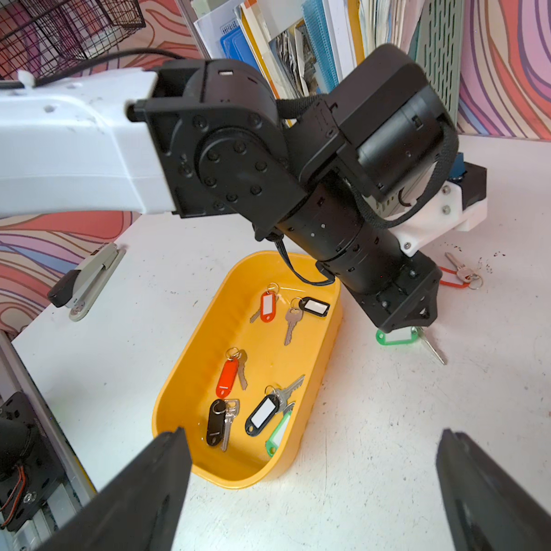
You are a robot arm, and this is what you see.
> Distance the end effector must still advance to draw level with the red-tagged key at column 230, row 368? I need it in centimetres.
~24.9 cm.
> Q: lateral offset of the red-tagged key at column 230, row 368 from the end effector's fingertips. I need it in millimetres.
Left by 118 mm.
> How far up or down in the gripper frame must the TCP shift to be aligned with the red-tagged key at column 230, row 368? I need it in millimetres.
Down by 196 mm.
